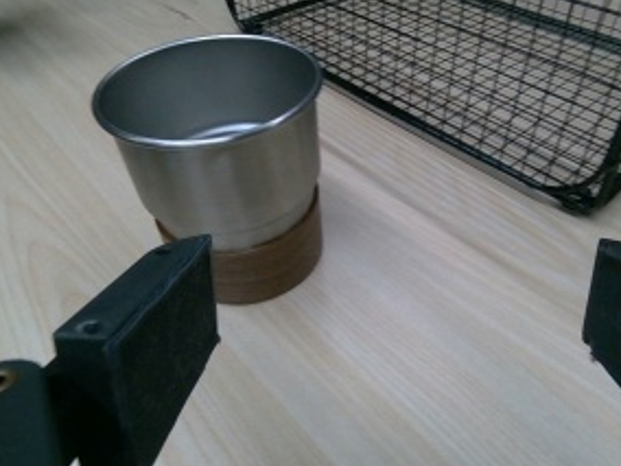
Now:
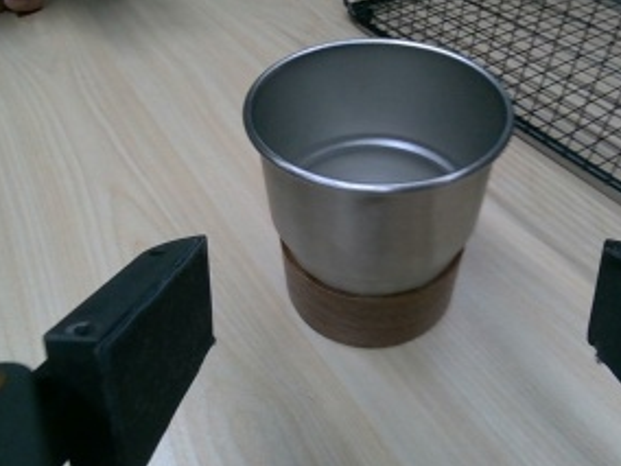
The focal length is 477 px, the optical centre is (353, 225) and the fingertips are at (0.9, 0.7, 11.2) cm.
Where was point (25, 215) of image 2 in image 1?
out of view
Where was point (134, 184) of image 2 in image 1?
[30, 194]
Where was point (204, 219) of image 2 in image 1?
[98, 217]
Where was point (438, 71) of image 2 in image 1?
[268, 56]
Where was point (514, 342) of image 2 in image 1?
[376, 286]
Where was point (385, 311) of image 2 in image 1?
[247, 263]
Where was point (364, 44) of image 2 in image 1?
[206, 41]
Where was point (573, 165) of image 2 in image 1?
[432, 137]
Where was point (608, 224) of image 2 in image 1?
[461, 182]
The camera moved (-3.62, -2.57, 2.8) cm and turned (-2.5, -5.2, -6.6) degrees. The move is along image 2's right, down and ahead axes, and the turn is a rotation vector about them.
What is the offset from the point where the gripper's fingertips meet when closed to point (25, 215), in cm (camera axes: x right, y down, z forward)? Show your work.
Match in image 1: out of view, so can't triangulate
Depth by eye ≈ 22.4 cm
Right of the camera ≈ -15.6 cm
Down from the camera ≈ -0.5 cm
Offset = (right, down, depth) - fingertips = (-15.6, -0.5, 22.4) - (0.9, 0.7, 11.2) = (-16.5, -1.2, 11.2) cm
Is that point where the fingertips would close? no
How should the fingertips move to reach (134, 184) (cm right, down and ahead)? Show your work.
Match in image 1: (30, 194)
Lens distortion: small
Without the rotation = (30, 194) rotated by (2.5, 5.2, 6.6) degrees = (95, 143)
Shift in y = 143 - 184 = -41 px
Pixels from centre = 143 - 225 = -82 px
Depth = (focal length × move down - pixels from centre × move ahead) / shift = (477 × (-2.57) - (-82) × 2.8) / (-41) = (-1225.89 - (-229.6)) / (-41) = -996.29 / (-41) = 24.3 cm
Right of the camera = (x - centre x) × depth / focal length = (134 - 353) × 24.3 / 477 = -11.2 cm
Down from the camera = (y - centre y) × depth / focal length = (184 - 225) × 24.3 / 477 = -2.1 cm
Offset = (right, down, depth) - fingertips = (-11.2, -2.1, 24.3) - (0.9, 0.7, 11.2) = (-12.1, -2.8, 13.1) cm
Is that point where the fingertips would close? no
